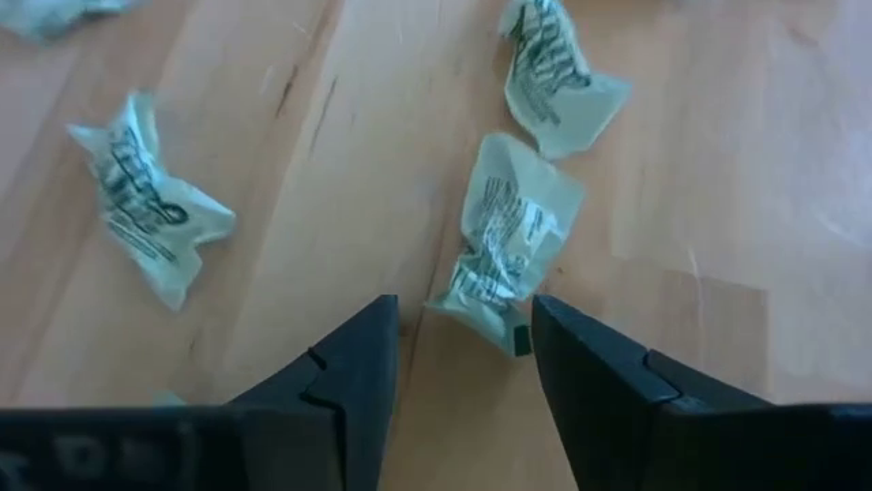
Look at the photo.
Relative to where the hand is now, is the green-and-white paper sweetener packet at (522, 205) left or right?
Right.
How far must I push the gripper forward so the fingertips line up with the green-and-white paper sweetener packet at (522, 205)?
1.6 centimeters.
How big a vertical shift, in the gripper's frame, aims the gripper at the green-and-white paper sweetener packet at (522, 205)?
2.4 centimeters up.
